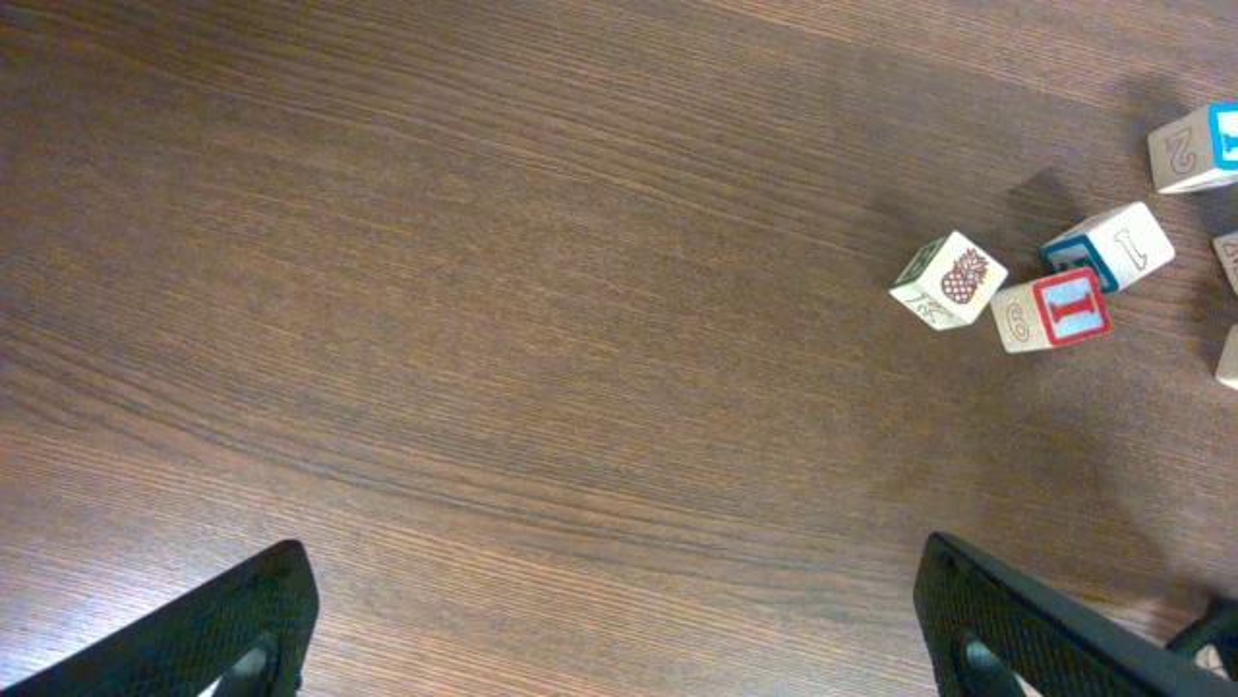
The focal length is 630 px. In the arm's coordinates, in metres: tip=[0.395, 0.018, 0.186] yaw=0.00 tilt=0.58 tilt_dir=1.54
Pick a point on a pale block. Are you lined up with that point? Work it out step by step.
Pale block: pixel (948, 283)
Where the gripper would land: (607, 473)
Offset right in the image ≈ 0.148 m
Offset up in the image ≈ 0.085 m
Image right, in the arm's axes = (cos(yaw), sin(yaw)) = (cos(0.00), sin(0.00)) = (1.000, 0.000)
Image up, in the arm's axes = (-sin(yaw), cos(yaw)) = (0.000, 1.000)
Move = offset right × image right + offset up × image up = 0.148 × (1.000, 0.000) + 0.085 × (0.000, 1.000) = (0.148, 0.085) m
Goal = tip + move = (0.395, 0.018) + (0.148, 0.085) = (0.543, 0.103) m
Distance to move = √(0.148² + 0.085²) = 0.171 m
Lined up (within 0.02 m)? 0.171 ≥ 0.02, so no
